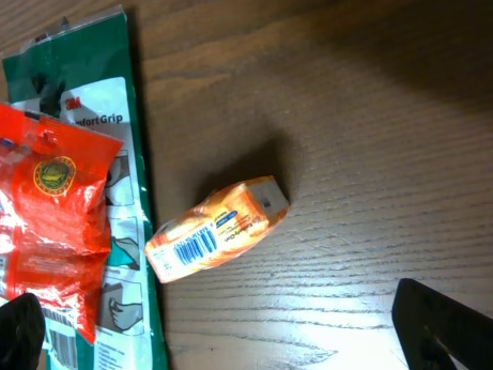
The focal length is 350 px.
In the left-right direction, how far is the packet at (202,240) from the fingers? I need it in centimetres.
Answer: 0.4 centimeters to the left
Please say whether the long dark green pouch lies to the right of the robot's hand.
Answer: no
What up/down adjustment of the end effector, in its own frame, centers it on the long dark green pouch? I need it in centimetres.
Answer: 4.6 centimeters up
how far is the red snack bag at (49,157) off the gripper centerline, left or right? I need it in centimetres.
Answer: 10.4 centimeters to the left
Tell me the along-axis distance from the gripper's tips to the long dark green pouch. I need it in centimetres.
Answer: about 19.5 centimeters
What is the forward (approach-axis) distance from the jaw tips to the packet at (202,240)? I need it in centimetres.
Answer: about 8.0 centimeters
Guess how far the red snack bag at (49,157) is from the lens. I need it in centimetres.
Answer: about 22.4 centimeters
